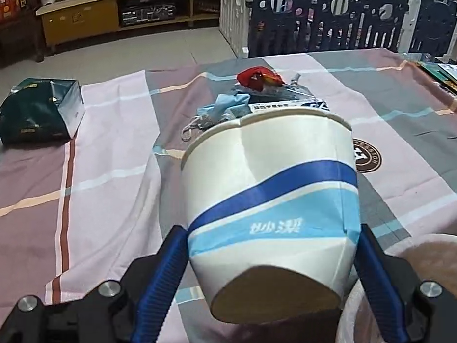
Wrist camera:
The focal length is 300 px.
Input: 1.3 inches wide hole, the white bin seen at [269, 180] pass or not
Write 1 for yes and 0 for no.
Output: 0
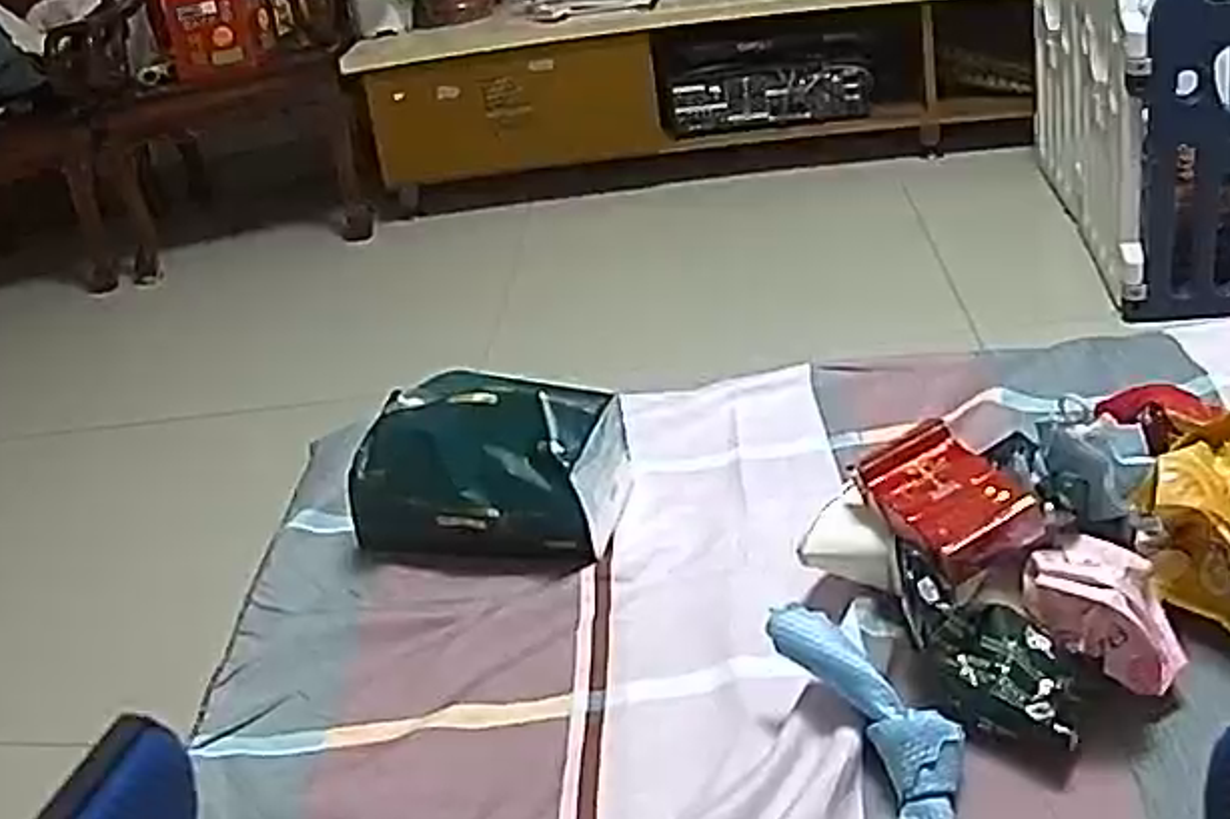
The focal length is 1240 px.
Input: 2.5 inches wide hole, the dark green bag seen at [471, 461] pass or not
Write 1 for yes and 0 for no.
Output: 0
